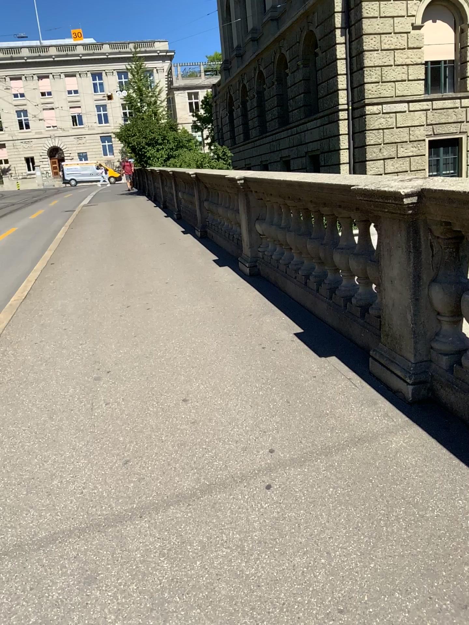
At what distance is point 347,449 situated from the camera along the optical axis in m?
2.30

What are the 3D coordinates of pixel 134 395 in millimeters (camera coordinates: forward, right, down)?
(3096, -601, 505)

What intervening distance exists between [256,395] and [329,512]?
105 cm

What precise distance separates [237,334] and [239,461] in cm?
168

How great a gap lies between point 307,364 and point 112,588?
186 centimetres

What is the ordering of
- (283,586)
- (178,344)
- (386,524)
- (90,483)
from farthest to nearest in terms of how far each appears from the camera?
(178,344), (90,483), (386,524), (283,586)

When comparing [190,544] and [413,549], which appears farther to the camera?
[190,544]

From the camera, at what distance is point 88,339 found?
416 cm

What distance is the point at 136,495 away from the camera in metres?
2.17

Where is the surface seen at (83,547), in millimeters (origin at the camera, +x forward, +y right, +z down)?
(1917, -561, 870)

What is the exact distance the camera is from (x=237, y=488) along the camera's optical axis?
213 centimetres

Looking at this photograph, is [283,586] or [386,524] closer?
[283,586]

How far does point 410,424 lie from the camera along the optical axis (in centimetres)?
240

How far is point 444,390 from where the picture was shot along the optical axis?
8.07ft

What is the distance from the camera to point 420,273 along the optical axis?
8.30 ft

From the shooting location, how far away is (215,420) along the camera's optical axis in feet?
8.85

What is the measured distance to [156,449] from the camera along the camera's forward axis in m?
2.49

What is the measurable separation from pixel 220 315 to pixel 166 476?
2.25m

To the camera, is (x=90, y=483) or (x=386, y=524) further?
(x=90, y=483)

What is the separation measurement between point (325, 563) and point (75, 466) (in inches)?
50.5

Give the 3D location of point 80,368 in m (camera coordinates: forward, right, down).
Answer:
(3.62, -1.08, 0.40)

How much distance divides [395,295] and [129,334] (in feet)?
7.35

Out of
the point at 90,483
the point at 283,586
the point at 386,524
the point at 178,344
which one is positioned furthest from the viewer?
the point at 178,344
